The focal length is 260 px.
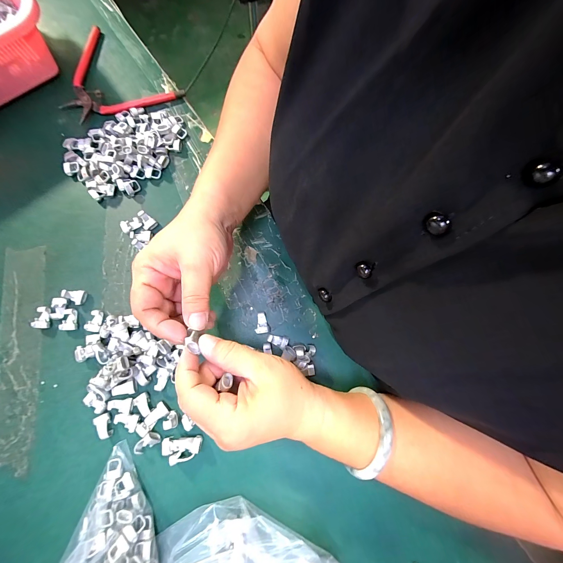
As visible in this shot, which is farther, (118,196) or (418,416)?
(118,196)

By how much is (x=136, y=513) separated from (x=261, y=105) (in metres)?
0.40

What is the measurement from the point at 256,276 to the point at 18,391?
0.27 m

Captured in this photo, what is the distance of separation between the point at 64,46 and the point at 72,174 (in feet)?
0.66

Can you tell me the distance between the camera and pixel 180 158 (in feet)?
1.06

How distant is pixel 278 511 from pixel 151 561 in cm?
11.7

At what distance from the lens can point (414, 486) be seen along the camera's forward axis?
0.20m

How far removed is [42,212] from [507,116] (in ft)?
1.38

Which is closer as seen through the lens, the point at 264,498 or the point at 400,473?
the point at 400,473

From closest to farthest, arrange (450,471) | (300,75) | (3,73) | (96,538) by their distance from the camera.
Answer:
(300,75) < (450,471) < (96,538) < (3,73)

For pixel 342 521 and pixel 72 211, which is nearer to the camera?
pixel 342 521

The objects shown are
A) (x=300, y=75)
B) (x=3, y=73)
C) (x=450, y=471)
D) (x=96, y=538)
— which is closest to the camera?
(x=300, y=75)

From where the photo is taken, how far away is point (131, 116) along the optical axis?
32.3cm

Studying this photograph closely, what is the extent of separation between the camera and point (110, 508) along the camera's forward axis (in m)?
0.24

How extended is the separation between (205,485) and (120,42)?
0.55 meters

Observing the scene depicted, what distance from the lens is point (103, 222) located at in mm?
301

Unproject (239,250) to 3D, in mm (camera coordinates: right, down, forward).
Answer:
(-48, -35, 297)

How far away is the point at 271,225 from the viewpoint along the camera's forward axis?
1.007 feet

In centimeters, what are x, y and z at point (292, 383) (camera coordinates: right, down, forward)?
(0.9, 7.7, 19.6)

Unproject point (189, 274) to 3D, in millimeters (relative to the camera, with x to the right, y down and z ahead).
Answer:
(-72, -6, 202)

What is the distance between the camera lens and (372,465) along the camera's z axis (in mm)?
199

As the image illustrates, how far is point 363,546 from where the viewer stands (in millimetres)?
242

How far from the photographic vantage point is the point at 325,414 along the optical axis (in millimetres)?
197
